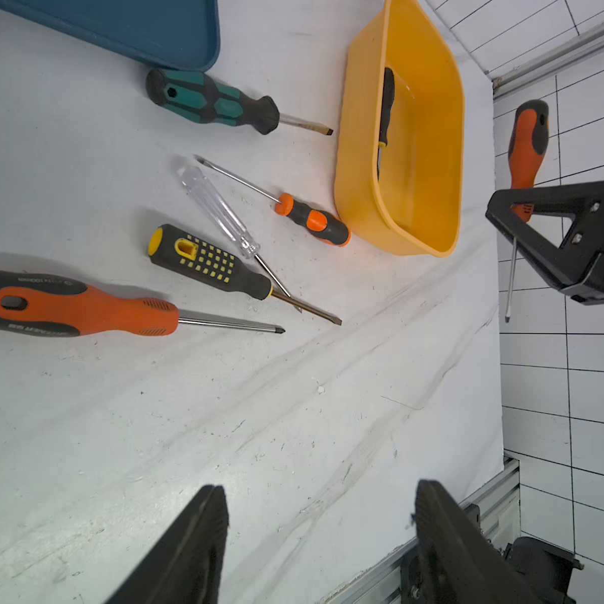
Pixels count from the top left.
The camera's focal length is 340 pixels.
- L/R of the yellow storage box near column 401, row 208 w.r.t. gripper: right
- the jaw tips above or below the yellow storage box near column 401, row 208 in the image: below
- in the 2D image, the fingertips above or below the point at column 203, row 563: above
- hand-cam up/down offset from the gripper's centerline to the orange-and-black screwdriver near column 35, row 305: up: 1.3 centimeters
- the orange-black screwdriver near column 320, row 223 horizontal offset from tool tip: right: 0.8 centimeters
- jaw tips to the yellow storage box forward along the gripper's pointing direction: 37.0 centimeters
